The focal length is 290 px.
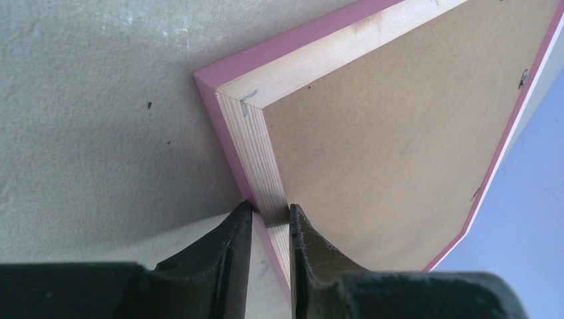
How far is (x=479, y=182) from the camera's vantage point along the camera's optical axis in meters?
0.40

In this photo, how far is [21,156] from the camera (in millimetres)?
85

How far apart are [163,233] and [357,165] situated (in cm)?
12.2

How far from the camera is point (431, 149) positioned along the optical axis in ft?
0.82

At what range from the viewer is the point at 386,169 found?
21.5cm

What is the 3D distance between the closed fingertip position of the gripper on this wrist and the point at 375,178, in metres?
0.10

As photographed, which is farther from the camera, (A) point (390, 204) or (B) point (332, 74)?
(A) point (390, 204)

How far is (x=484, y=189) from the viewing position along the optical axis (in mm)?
420

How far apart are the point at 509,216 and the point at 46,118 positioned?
677mm

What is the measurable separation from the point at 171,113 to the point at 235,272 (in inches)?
2.51

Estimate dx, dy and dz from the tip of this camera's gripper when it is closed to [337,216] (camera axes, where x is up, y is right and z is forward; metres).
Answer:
(-0.015, 0.045, 0.058)

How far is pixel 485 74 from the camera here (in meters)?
0.24

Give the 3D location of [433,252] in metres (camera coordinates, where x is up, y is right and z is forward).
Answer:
(-0.141, 0.229, 0.442)

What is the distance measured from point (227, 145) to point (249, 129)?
12 millimetres

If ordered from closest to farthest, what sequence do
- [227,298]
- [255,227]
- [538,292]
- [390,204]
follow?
[227,298] < [255,227] < [390,204] < [538,292]

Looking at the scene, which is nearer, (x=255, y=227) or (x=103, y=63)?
(x=103, y=63)

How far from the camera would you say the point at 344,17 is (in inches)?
5.07

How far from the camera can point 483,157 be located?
360 millimetres

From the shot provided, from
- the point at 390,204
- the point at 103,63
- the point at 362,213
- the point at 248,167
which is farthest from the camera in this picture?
the point at 390,204

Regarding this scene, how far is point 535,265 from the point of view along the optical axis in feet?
1.67

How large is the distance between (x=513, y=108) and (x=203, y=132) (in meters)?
0.38

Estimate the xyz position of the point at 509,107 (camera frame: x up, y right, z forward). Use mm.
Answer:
(63, 258, 326)

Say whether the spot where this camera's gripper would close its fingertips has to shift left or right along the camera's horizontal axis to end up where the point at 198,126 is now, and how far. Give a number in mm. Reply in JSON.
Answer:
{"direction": "left", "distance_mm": 28}

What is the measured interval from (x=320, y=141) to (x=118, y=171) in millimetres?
96

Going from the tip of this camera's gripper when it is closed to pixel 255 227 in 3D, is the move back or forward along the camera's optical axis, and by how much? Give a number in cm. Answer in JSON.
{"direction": "forward", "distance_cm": 1.9}

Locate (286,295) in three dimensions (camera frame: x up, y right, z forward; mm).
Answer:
(-109, 0, 232)

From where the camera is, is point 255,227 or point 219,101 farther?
point 255,227
